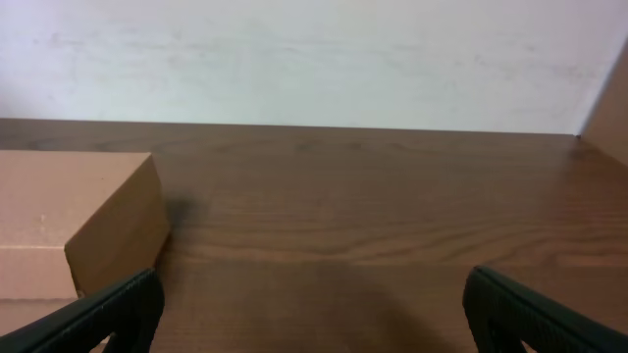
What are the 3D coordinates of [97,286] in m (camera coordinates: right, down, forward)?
(-0.150, 0.079, 0.221)

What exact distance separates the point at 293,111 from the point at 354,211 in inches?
10.98

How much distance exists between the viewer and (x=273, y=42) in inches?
21.35

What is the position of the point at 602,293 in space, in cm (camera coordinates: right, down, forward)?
(28.3, 11.5, 30.6)

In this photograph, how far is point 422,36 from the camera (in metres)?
0.540

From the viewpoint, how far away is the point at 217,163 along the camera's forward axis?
49.0 cm

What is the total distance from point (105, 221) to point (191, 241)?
0.122 meters

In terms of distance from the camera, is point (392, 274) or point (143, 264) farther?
point (392, 274)

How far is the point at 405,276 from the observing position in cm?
31.7

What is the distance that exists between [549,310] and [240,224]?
0.336 metres

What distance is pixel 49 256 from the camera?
0.623ft

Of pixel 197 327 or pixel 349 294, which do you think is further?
pixel 349 294

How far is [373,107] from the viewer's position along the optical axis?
0.605 m

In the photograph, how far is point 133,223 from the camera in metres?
0.273

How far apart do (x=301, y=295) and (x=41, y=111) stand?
2.080ft

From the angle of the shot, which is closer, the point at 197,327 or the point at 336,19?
the point at 197,327

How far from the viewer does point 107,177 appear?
0.261 meters

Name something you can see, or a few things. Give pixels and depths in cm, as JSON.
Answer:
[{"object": "pale wall", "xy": [314, 59], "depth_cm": 55.8}]
